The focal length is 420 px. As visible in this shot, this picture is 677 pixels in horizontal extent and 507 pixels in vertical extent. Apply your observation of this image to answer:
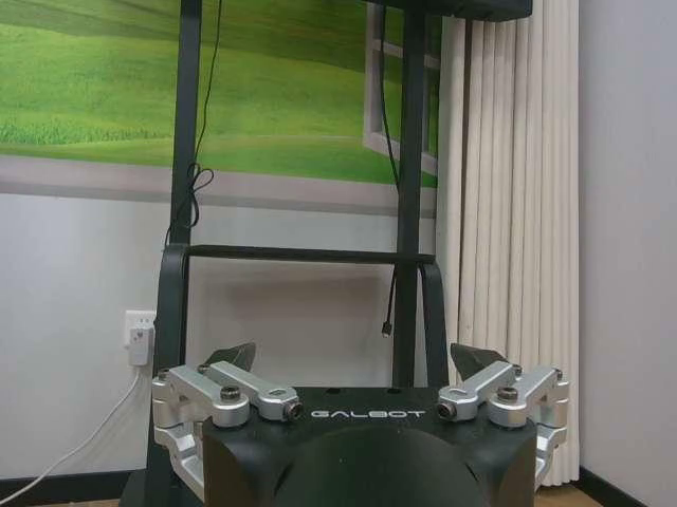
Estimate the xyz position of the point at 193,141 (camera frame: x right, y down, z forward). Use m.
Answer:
(-0.294, -0.242, 0.872)

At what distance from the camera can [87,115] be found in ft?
3.127

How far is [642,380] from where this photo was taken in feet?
3.084

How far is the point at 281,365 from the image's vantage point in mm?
1053

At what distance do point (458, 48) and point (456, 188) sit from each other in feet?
1.163

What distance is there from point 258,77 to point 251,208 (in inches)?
13.07

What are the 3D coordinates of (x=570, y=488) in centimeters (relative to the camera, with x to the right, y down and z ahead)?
(63.0, 61.8, 108.5)

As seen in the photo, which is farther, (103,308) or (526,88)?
(526,88)

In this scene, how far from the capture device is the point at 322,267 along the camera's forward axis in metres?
1.074

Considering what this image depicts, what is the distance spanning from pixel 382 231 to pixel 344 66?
45.0 centimetres

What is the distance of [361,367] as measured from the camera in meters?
1.099

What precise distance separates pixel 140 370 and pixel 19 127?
2.016 feet

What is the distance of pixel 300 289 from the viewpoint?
1.062m

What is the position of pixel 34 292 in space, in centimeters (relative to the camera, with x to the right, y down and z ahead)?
(-67.4, 8.3, 93.0)

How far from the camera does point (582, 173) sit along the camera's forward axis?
3.618 feet

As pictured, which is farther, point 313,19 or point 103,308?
point 313,19

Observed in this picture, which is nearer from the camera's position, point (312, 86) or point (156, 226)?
point (156, 226)

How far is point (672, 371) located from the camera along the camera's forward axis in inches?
34.64

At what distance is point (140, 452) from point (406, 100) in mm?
1061

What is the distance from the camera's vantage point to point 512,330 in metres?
1.026

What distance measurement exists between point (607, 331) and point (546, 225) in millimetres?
303
